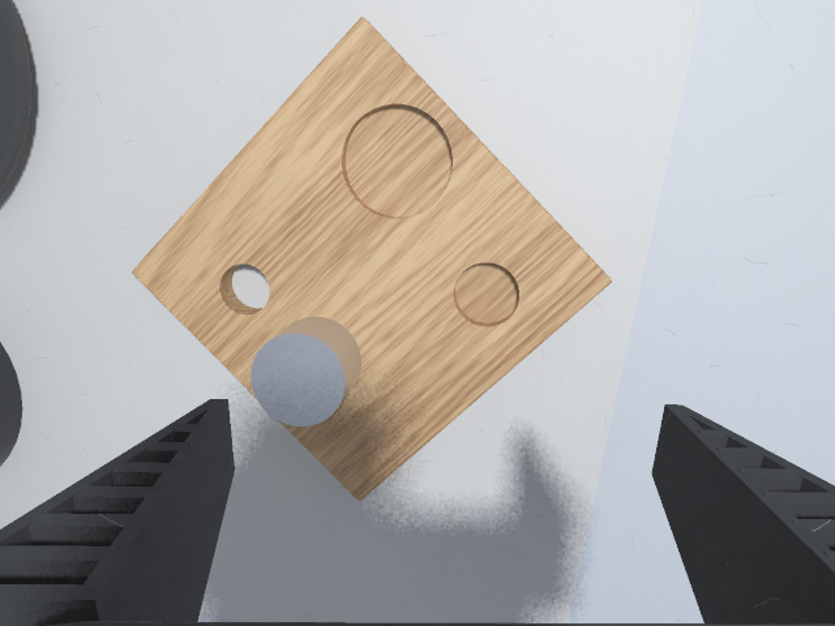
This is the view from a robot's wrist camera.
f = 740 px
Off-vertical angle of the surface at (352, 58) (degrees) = 90
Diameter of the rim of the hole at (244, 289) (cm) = 2.1
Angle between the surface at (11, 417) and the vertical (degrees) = 0
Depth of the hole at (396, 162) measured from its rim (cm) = 0.6
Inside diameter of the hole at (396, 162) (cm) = 4.3
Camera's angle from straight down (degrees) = 15
